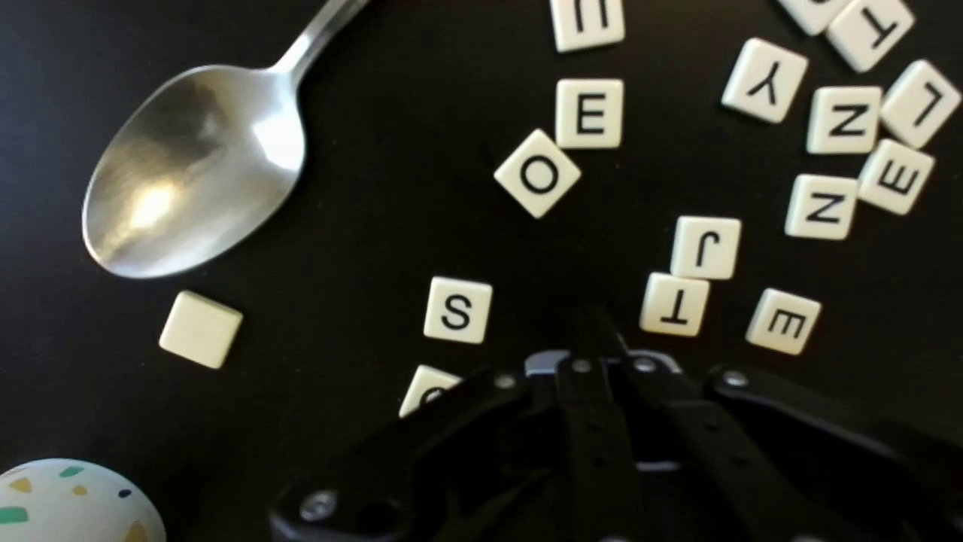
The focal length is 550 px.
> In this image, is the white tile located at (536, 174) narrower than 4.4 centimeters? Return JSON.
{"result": true}
